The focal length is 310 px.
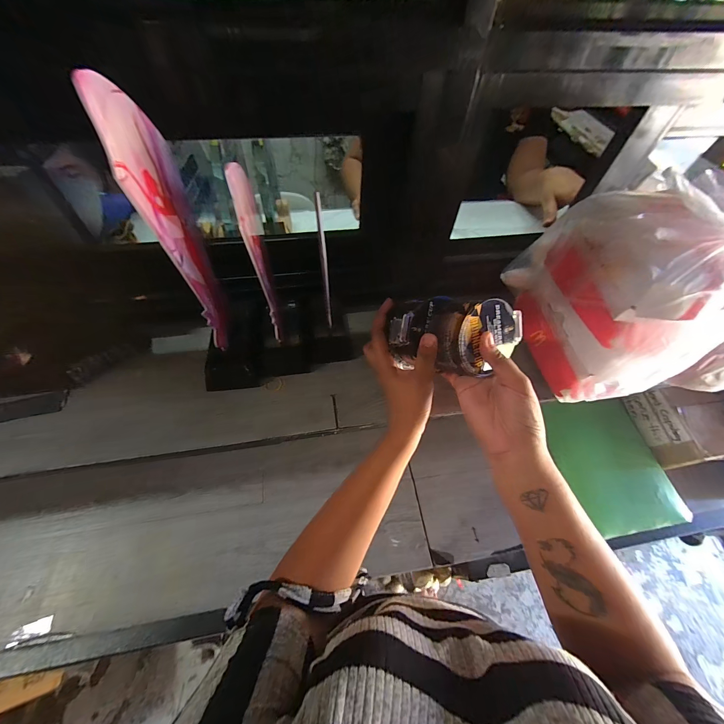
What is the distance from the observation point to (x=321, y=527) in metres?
0.318

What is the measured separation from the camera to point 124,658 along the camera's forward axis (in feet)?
3.614

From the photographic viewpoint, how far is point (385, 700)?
0.174m

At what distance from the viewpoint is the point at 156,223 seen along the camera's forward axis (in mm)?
246

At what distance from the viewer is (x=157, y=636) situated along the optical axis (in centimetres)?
52.4

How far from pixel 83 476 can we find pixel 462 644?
0.689 m

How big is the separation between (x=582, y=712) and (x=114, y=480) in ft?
2.460

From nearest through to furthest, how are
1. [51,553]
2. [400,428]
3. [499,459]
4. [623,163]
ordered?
[499,459] → [400,428] → [623,163] → [51,553]

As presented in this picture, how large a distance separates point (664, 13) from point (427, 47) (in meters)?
0.226

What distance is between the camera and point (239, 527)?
23.24 inches

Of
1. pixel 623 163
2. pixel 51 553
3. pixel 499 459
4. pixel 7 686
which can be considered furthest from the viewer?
pixel 7 686

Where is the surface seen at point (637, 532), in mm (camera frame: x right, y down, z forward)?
(511, 317, 567)

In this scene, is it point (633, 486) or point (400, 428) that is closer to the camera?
point (400, 428)

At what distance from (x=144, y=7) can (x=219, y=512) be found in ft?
2.272

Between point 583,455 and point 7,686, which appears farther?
point 7,686

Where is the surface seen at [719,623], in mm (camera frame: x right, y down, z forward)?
(1321, 967, 1127)

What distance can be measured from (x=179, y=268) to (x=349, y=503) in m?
0.286

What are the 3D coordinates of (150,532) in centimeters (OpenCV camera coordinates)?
(-39.9, 32.2, 57.4)

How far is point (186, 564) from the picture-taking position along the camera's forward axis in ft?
1.838

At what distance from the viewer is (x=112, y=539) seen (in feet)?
1.837

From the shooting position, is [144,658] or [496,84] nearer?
[496,84]

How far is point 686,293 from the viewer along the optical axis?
268mm

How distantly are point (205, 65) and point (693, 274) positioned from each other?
0.498m
